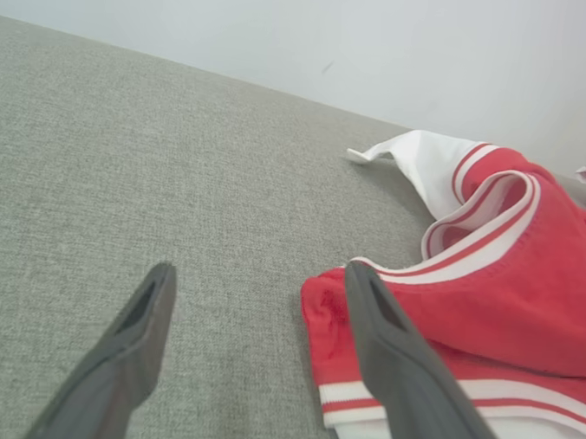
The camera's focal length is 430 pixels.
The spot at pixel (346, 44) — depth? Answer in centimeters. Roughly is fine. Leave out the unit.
61
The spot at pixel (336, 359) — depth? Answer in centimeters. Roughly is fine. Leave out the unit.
17
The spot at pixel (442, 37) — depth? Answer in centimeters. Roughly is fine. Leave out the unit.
63
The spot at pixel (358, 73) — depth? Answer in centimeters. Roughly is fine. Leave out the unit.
64
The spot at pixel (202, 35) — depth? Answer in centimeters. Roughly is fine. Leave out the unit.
56
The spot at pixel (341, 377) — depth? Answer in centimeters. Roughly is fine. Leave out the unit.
16
